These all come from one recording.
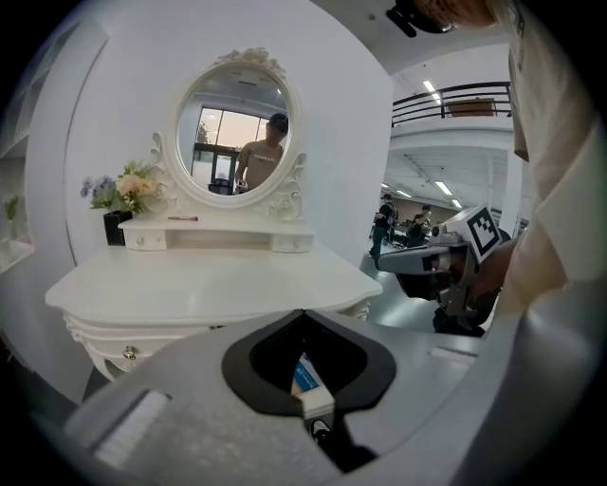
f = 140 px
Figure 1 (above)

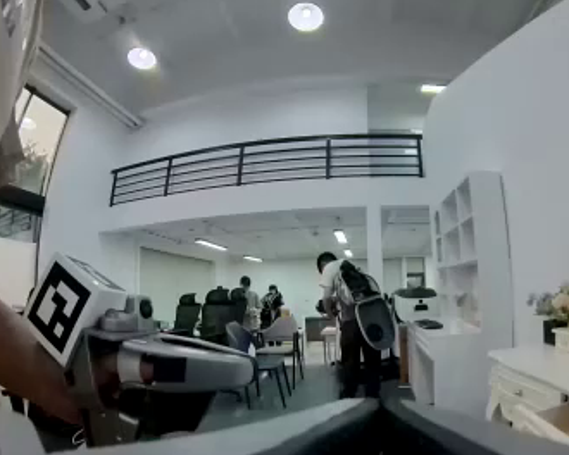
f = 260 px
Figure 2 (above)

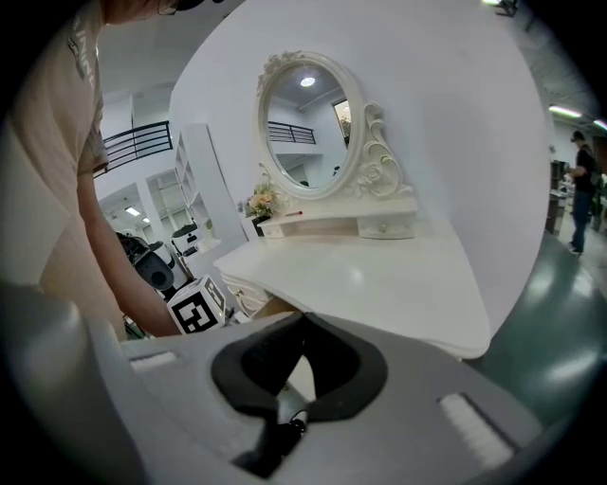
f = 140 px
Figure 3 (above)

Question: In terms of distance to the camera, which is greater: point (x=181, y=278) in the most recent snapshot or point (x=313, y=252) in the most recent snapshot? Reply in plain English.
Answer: That's point (x=181, y=278) in the most recent snapshot.

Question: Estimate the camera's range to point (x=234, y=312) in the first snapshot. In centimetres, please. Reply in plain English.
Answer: Depth: 26.4 cm.

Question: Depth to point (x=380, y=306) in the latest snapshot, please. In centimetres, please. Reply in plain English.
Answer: Point (x=380, y=306) in the latest snapshot sits about 22.6 cm away.

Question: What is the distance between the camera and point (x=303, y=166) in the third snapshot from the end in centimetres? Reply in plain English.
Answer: Depth: 61.1 cm.

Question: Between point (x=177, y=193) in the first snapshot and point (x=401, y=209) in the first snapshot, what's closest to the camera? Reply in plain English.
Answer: Point (x=177, y=193) in the first snapshot sits closer.

